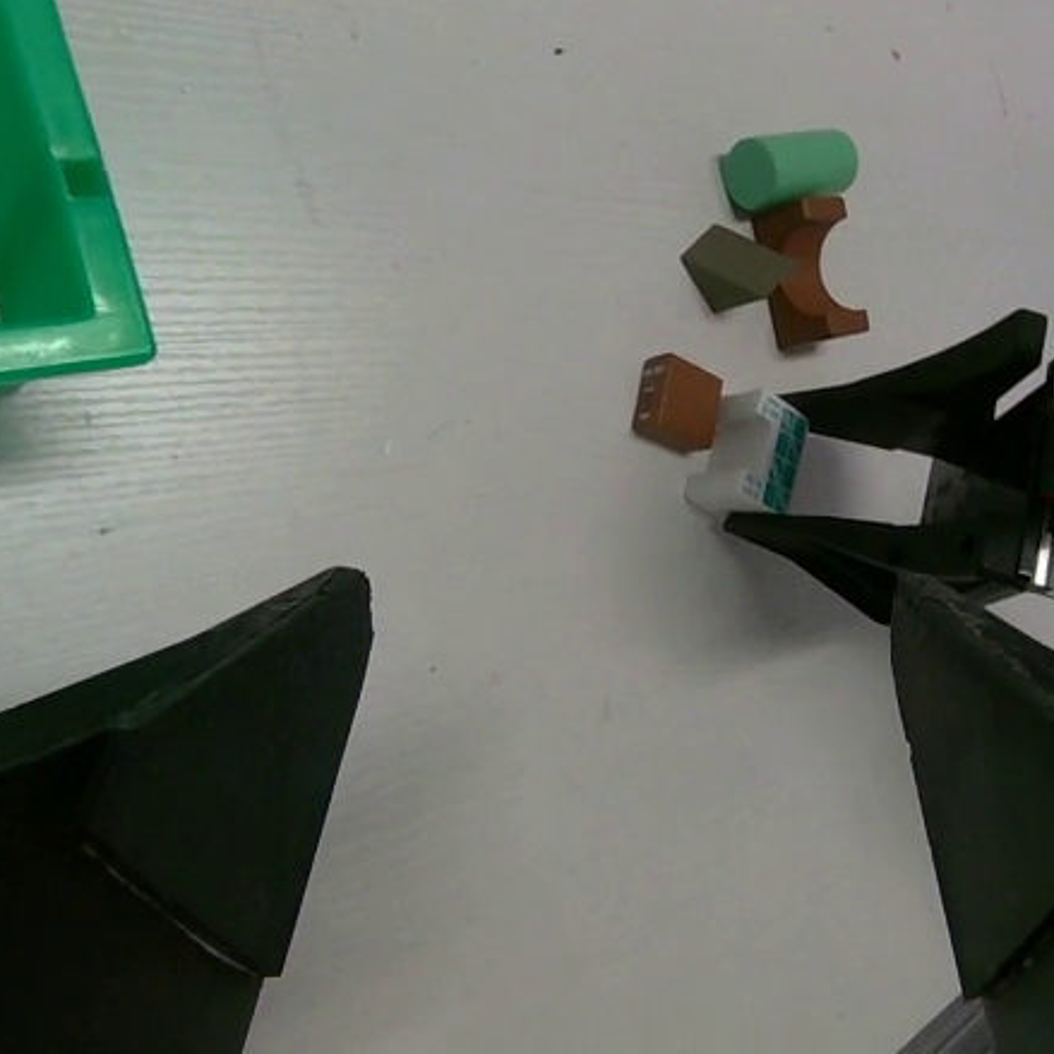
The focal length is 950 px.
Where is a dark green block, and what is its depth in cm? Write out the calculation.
Location: (733, 272)
Endpoints: (703, 297), (758, 242)
Apparent size = √((758 − 703)² + (297 − 242)²) = 78 px
Actual size ≈ 3.3 cm
Depth = focal length × actual size / apparent size = 950 × 3.3 / 78 = 40.2 cm
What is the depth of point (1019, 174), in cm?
57.6
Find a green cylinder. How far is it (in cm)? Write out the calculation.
Location: (769, 171)
Endpoints: (782, 134), (797, 197)
Apparent size = √((797 − 782)² + (197 − 134)²) = 65 px
Actual size ≈ 2.6 cm
Depth = focal length × actual size / apparent size = 950 × 2.6 / 65 = 38.0 cm
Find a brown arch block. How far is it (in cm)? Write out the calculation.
Location: (807, 315)
Endpoints: (795, 203), (824, 339)
Apparent size = √((824 − 795)² + (339 − 203)²) = 139 px
Actual size ≈ 5.8 cm
Depth = focal length × actual size / apparent size = 950 × 5.8 / 139 = 39.6 cm
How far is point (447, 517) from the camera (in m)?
0.304
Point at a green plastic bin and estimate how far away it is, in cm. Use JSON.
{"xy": [22, 284], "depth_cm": 20.4}
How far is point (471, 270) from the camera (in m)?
0.318
